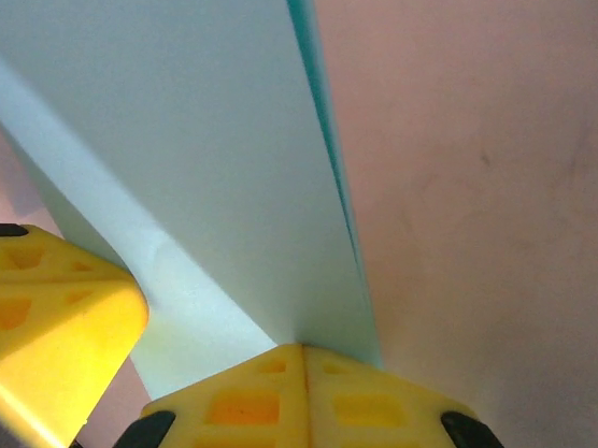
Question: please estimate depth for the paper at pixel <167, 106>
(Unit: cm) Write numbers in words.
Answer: Eight centimetres.

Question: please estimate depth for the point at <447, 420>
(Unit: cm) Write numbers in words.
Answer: Six centimetres.

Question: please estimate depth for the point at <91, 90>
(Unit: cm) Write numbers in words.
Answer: Nine centimetres.

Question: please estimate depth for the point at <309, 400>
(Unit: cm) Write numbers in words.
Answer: Seven centimetres.

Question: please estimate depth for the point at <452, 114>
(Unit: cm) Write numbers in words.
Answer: Five centimetres.

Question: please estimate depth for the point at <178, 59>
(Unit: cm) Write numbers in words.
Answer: Seven centimetres.

